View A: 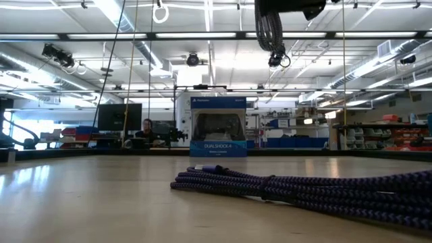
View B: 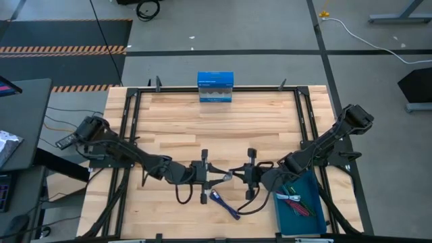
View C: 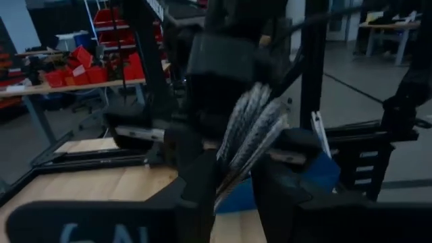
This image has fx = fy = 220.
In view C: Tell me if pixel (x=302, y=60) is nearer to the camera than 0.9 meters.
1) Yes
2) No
1

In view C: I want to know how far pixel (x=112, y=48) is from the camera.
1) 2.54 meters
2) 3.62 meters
2

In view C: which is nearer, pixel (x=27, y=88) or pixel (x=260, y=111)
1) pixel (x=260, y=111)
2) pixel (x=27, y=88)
1

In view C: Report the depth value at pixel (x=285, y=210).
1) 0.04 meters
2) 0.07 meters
2

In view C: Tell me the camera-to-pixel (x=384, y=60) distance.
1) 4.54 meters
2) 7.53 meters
1

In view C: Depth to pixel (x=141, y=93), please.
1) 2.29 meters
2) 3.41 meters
1

